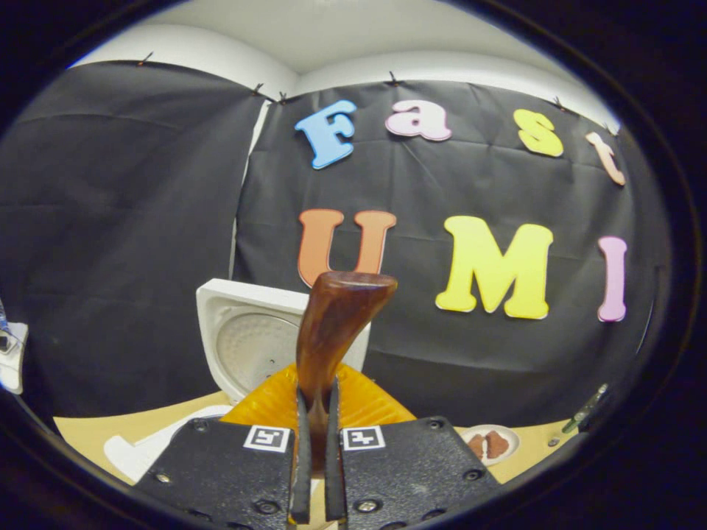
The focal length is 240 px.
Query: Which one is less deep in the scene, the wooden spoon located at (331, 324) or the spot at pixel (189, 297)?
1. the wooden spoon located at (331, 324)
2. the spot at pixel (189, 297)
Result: 1
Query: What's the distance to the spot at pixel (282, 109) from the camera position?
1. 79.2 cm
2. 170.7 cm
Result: 1
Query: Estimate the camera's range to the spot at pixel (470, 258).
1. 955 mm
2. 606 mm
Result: 2
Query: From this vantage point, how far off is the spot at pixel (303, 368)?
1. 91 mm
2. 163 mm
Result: 1
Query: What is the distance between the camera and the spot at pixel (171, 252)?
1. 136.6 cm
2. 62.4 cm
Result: 2
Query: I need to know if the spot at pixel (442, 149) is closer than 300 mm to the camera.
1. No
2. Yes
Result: 1
